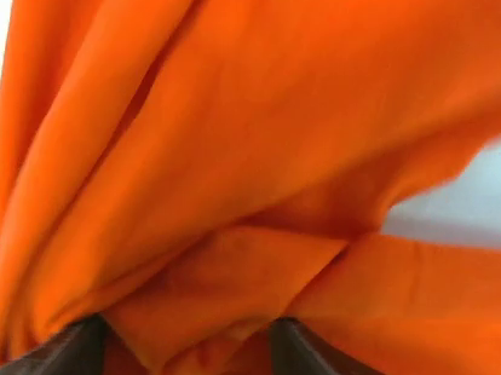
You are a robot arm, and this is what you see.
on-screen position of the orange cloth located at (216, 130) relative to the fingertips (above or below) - above
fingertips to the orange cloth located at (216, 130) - 2.4 inches
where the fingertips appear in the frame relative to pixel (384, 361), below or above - above
